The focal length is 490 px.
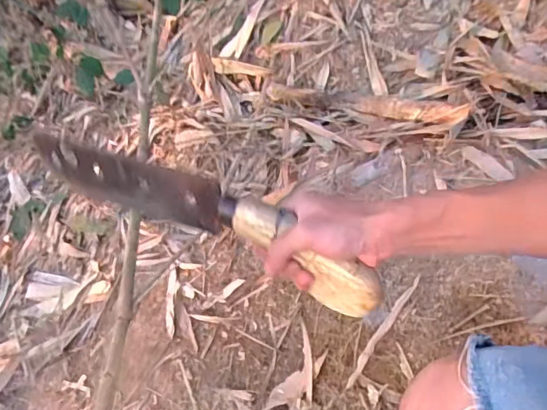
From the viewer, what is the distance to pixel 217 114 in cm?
133.7

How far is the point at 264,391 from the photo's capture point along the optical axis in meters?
0.830

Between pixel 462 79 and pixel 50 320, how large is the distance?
3.751ft

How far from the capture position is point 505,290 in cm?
69.0

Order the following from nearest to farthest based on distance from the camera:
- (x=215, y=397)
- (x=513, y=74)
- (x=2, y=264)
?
(x=215, y=397), (x=513, y=74), (x=2, y=264)

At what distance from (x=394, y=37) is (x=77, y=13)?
57.45 inches

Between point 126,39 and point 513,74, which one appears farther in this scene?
point 126,39

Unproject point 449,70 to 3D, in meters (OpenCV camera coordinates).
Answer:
(0.367, -0.282, 1.030)

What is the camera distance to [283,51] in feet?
4.319

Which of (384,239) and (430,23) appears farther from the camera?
(430,23)

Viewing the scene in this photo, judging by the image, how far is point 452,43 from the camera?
108.6 centimetres

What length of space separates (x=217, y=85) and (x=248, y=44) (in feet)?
0.530

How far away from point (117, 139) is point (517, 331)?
1.226 meters

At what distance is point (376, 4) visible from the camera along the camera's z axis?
1.273 m

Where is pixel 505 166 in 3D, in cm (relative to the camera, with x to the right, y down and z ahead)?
(37.9, -6.4, 80.7)

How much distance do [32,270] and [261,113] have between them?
0.801 m

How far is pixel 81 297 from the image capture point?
126.4cm

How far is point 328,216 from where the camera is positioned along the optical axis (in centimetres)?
42.0

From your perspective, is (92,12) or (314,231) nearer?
(314,231)

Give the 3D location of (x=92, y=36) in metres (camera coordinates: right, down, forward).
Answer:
(-0.760, -0.708, 2.070)

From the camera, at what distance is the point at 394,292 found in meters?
0.743

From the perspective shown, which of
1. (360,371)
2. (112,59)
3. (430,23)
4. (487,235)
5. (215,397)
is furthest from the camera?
(112,59)

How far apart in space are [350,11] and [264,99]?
0.329 metres
